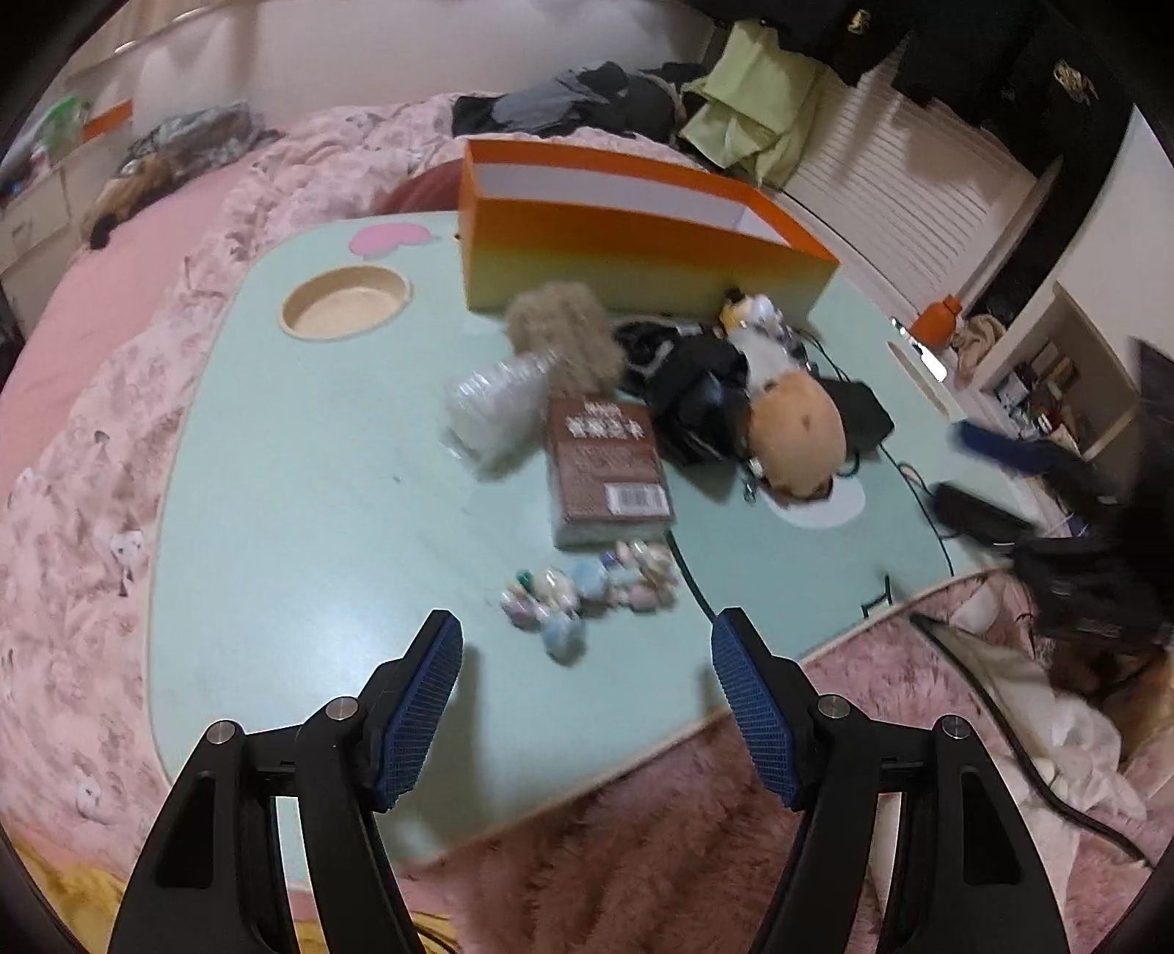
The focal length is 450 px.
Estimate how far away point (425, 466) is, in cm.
16.5
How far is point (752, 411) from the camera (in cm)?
18.4
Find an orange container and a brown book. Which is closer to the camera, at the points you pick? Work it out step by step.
Orange container: pixel (632, 243), depth ≈ 20.4 cm
Brown book: pixel (610, 470), depth ≈ 15.7 cm
Compare the depths: 15.7 < 20.4
Answer: brown book
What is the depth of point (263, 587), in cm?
12.5
